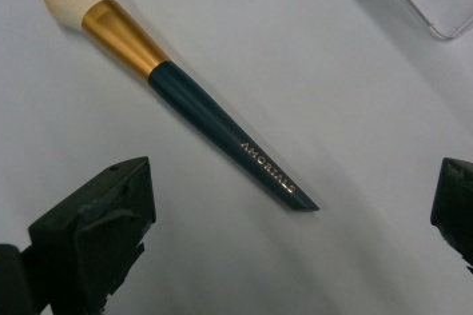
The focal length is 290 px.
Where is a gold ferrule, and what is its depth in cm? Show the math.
Position in the image: (110, 24)
Edges: (110, 53), (138, 24)
Apparent size = sqrt((138 - 110)**2 + (53 - 24)**2) = 40 px
Physical size ~ 2.0 cm
Distance = focal length * physical size / apparent size = 290 * 2.0 / 40 = 14.5 cm
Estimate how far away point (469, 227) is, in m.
0.076
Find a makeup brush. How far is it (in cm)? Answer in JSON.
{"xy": [92, 14], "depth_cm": 13.9}
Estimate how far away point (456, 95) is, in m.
0.148
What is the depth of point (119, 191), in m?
0.072
